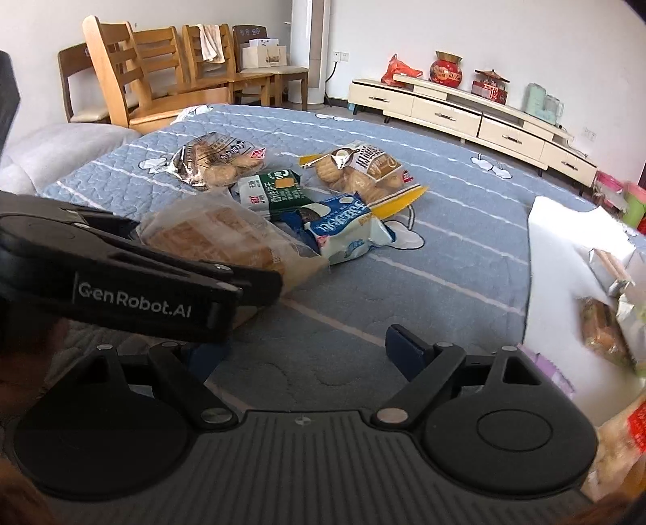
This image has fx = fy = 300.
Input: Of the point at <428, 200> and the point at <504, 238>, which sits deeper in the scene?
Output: the point at <428, 200>
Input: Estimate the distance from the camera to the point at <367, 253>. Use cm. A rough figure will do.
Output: 21 centimeters
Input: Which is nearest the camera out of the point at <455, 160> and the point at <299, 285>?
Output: the point at <299, 285>
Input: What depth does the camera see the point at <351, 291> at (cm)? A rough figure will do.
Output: 18 centimeters
